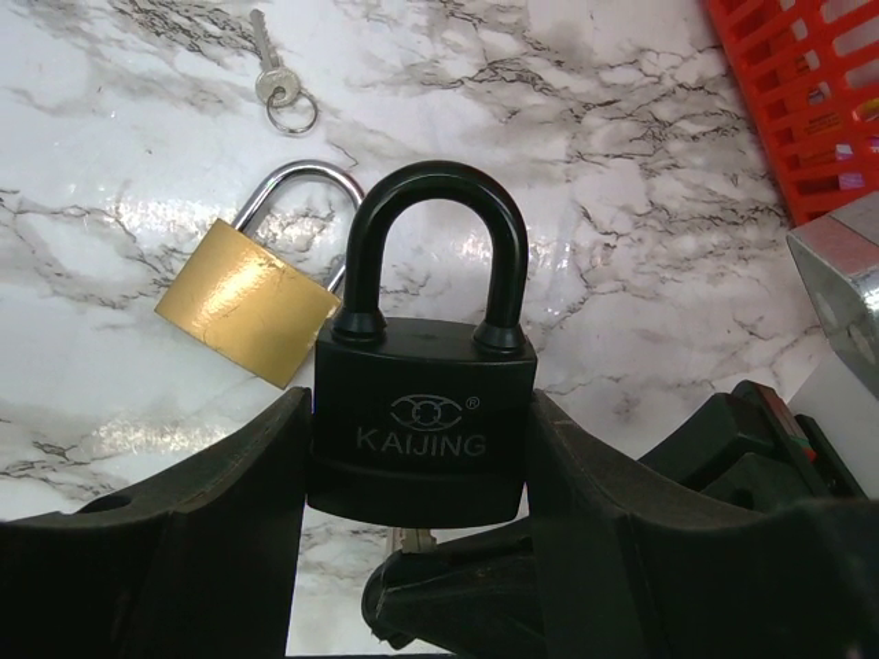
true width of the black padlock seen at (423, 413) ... 51 mm
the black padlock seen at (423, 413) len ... 87 mm
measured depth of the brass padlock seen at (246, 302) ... 237 mm
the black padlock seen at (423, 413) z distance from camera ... 125 mm
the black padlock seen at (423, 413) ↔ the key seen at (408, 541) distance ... 70 mm
